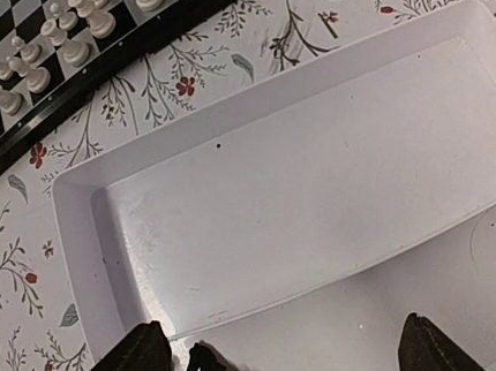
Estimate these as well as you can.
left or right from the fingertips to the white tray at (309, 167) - right
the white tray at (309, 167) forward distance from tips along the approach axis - 12.3 centimeters
